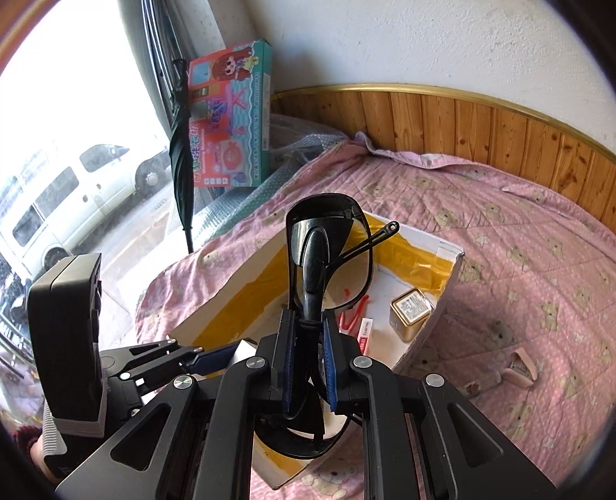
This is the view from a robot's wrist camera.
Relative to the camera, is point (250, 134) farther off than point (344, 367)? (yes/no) Yes.
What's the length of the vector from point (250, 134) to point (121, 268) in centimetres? 302.4
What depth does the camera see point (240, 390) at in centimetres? 6.3
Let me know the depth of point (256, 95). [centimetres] 56.5
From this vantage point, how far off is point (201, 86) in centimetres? 58.1
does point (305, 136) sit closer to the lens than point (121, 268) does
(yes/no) Yes.
